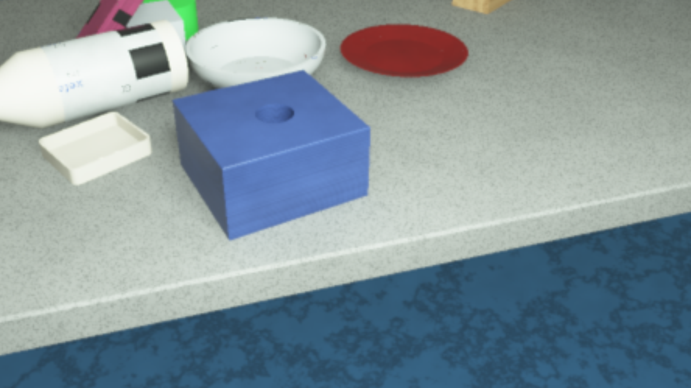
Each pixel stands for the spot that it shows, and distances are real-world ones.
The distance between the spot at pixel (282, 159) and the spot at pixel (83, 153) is 7.6 inches.
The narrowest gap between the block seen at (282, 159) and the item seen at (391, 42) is 4.4 inches.
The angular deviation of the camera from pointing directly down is 54 degrees.
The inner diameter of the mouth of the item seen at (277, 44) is 4.8 inches.
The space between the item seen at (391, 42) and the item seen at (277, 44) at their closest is 1.2 inches.
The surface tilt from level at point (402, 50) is 0 degrees.
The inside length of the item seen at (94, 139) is 2.6 inches.
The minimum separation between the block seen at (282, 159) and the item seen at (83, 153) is 1.3 inches.
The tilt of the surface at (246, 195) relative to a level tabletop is 90 degrees.
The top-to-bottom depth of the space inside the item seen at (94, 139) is 0.5 inches.
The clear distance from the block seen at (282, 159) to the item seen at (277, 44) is 1.8 inches.
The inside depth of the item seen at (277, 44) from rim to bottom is 1.2 inches.
